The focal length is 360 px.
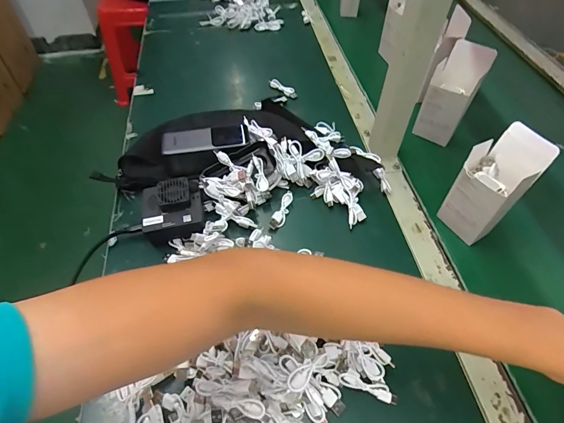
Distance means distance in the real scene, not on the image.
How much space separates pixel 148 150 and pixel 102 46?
1.640 meters

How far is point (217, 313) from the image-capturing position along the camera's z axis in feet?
0.814

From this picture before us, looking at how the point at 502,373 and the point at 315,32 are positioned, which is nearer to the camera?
the point at 502,373

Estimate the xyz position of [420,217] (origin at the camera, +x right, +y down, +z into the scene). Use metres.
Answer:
(0.198, 0.009, 0.511)

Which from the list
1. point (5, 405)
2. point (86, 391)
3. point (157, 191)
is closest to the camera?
point (5, 405)

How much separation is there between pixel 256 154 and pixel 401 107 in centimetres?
21.6

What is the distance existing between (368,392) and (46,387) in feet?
0.956

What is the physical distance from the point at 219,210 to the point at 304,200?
12.7 cm

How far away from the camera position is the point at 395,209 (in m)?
0.520

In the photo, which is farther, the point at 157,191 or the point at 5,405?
the point at 157,191

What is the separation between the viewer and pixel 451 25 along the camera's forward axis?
0.610 metres

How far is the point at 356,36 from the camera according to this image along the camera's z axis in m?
0.944

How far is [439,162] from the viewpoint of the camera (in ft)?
2.023

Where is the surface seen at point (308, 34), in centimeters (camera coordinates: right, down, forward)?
(6.3, -41.9, 85.0)

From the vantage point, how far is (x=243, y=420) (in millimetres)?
336

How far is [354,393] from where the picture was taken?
1.212 ft

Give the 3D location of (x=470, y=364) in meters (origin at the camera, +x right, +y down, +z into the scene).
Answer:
(0.202, 0.164, 0.386)

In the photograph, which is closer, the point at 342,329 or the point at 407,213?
the point at 342,329

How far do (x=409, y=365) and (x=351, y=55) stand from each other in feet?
2.782

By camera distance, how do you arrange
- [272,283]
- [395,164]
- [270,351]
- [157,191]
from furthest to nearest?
[395,164], [157,191], [270,351], [272,283]

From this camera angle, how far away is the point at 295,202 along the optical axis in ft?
1.738

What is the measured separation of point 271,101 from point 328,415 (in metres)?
0.481

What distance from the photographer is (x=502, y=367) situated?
38.9 cm
